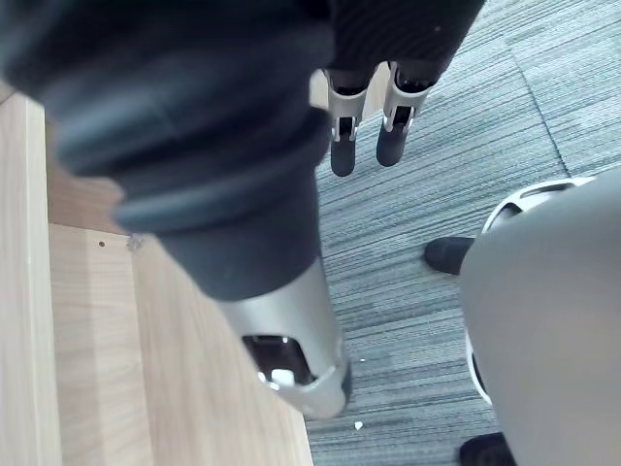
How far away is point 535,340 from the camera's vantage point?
93 millimetres

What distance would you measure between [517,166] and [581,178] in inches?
3.77

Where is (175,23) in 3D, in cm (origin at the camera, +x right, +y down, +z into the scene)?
(-1.7, -3.0, 4.0)

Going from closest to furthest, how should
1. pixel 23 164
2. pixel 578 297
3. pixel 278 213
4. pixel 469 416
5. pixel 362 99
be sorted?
pixel 278 213 < pixel 578 297 < pixel 362 99 < pixel 23 164 < pixel 469 416

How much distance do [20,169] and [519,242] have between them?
15.93 inches

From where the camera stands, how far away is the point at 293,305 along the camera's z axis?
0.250 ft

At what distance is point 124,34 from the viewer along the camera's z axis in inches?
1.53

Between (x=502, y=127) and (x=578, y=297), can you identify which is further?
(x=502, y=127)

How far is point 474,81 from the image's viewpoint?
22.74 inches

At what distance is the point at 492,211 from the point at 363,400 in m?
0.437

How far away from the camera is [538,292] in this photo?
0.304 ft

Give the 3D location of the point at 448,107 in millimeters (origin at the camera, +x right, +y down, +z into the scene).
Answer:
(294, -274, 591)

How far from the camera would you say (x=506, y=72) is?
55.8 cm

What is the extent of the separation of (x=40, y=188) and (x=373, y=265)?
1.723 ft

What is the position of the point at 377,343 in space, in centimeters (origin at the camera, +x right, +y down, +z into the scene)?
(15.2, 19.7, 58.8)

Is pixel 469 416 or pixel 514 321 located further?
pixel 469 416

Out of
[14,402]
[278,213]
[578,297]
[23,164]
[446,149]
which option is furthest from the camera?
[446,149]

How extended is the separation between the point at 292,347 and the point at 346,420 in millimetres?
612

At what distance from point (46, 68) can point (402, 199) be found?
616 mm

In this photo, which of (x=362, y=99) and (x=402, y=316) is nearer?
(x=362, y=99)

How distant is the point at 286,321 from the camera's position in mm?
77

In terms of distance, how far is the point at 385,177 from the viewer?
24.50 inches

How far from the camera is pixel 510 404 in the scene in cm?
10.4
